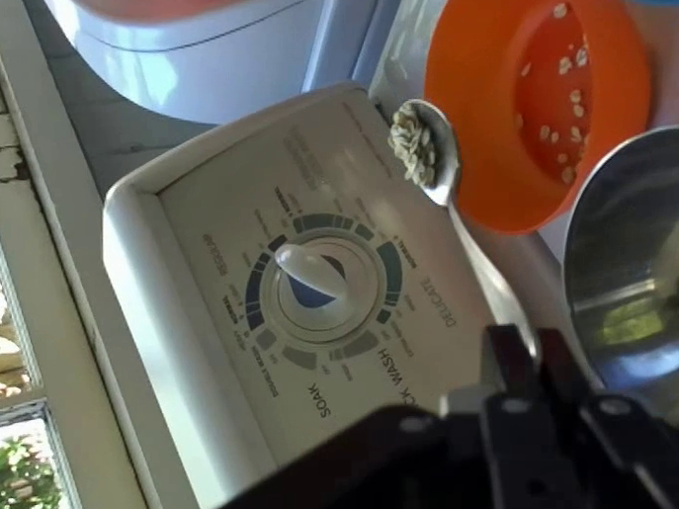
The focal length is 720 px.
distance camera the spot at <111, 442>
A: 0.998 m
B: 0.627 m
B
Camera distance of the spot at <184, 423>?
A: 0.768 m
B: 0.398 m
B
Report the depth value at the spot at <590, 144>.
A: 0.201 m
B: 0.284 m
B
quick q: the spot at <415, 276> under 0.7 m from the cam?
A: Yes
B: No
A
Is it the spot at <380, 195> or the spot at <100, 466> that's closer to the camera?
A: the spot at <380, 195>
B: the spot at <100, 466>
A
